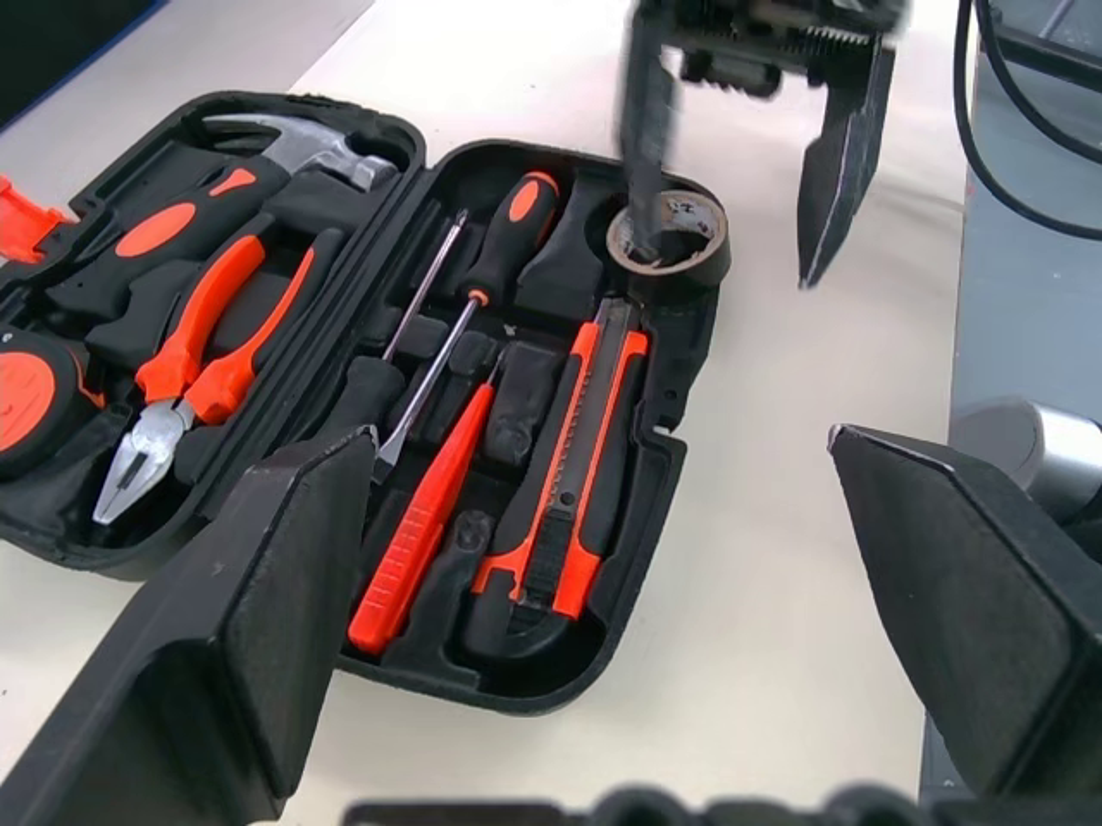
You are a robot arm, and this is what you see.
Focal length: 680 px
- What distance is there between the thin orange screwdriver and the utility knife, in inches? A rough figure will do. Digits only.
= 2
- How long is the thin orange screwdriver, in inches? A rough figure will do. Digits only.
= 4
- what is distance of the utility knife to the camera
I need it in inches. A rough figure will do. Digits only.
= 10
